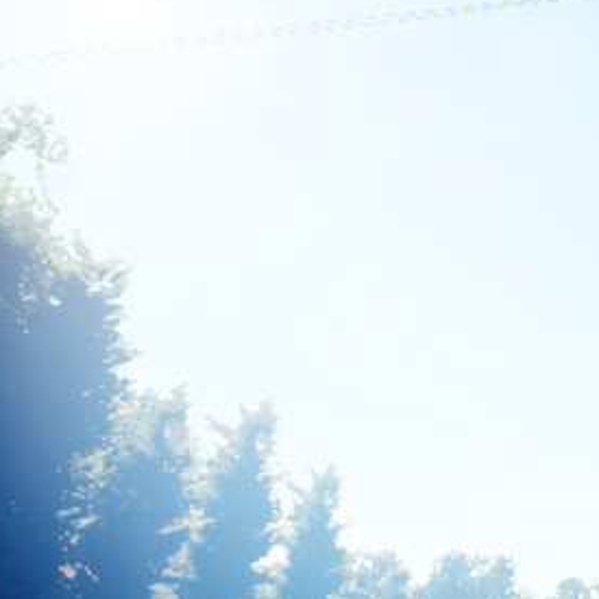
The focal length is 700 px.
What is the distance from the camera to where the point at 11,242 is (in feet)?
58.5

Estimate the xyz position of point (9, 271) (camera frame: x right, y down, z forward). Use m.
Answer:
(-6.71, -0.49, 18.73)

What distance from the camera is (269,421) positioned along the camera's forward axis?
22584 millimetres

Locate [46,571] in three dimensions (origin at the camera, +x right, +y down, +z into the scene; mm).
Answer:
(-4412, 5037, 13301)

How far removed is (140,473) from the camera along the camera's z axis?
17310 mm

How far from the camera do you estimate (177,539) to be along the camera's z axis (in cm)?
1648

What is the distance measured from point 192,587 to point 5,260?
9673mm

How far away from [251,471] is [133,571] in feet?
17.2

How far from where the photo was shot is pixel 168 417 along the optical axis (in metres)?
18.2

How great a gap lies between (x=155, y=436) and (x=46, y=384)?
3823 millimetres

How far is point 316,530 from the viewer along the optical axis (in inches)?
1028

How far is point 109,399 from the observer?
14.1 meters

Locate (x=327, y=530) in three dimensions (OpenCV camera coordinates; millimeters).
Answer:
(1208, 8805, 25702)

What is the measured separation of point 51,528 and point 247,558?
829cm

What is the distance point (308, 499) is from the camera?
27.2m

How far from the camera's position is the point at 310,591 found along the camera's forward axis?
24.5 metres

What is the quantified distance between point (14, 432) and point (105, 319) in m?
3.61
